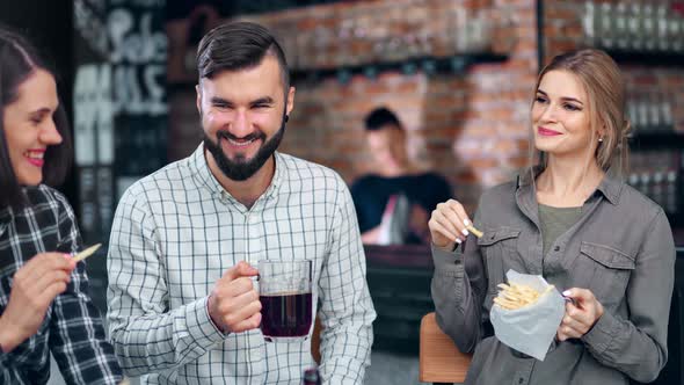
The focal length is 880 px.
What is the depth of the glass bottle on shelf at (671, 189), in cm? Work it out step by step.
Opposite edges: (674, 170), (670, 213)
Real size ~ 25.7 cm
Apparent size = sqrt((674 - 670)**2 + (213 - 170)**2) = 43 px
Depth = focal length * real size / apparent size = 880 * 25.7 / 43 = 526.0 cm
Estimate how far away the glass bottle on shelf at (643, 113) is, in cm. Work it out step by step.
Opposite edges: (643, 97), (644, 129)
Real size ~ 19.1 cm
Apparent size = sqrt((644 - 643)**2 + (129 - 97)**2) = 32 px
Depth = focal length * real size / apparent size = 880 * 19.1 / 32 = 525.2 cm
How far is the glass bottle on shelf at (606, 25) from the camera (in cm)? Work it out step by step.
Opposite edges: (605, 2), (605, 47)
Real size ~ 25.9 cm
Apparent size = 47 - 2 = 45 px
Depth = focal length * real size / apparent size = 880 * 25.9 / 45 = 506.5 cm
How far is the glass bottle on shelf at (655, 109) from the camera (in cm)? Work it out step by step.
Opposite edges: (653, 92), (653, 130)
Real size ~ 22.6 cm
Apparent size = 130 - 92 = 38 px
Depth = focal length * real size / apparent size = 880 * 22.6 / 38 = 523.4 cm
